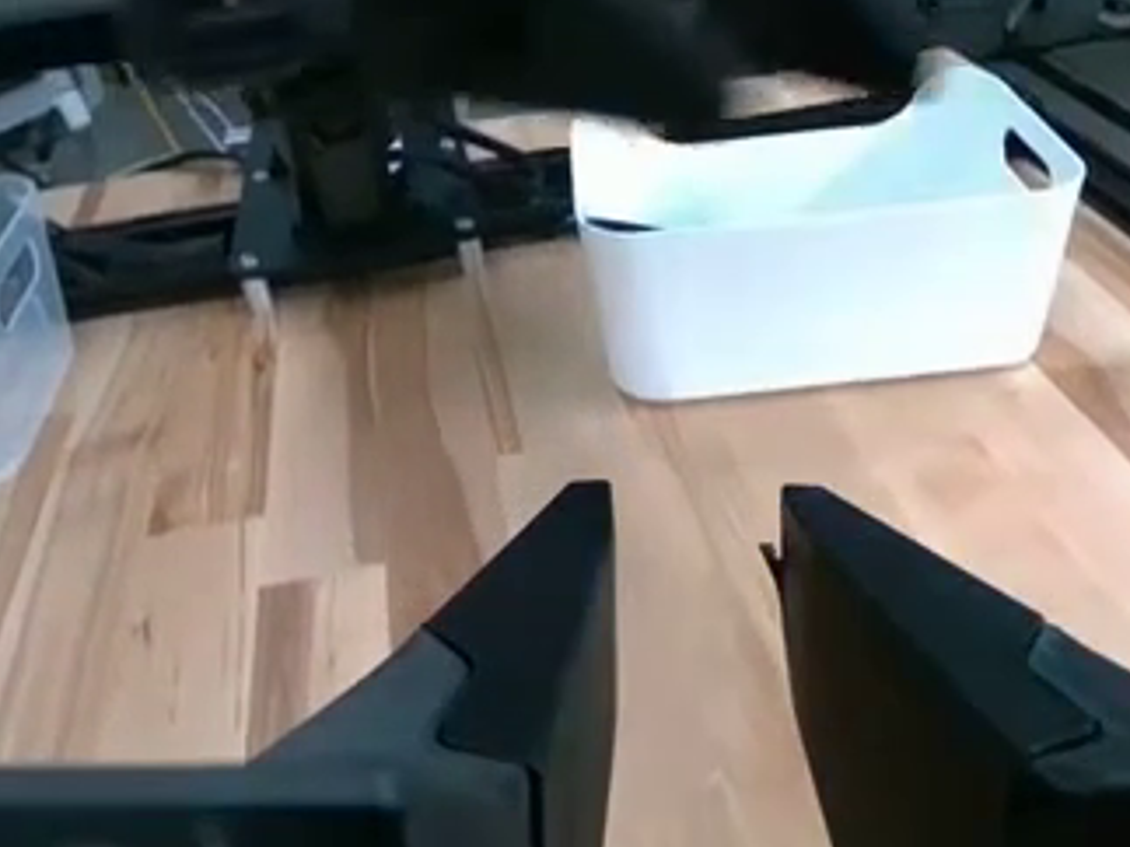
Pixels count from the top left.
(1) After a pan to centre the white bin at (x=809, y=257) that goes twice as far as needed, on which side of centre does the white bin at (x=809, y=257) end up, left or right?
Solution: left
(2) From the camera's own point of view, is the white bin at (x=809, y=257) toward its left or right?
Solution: right
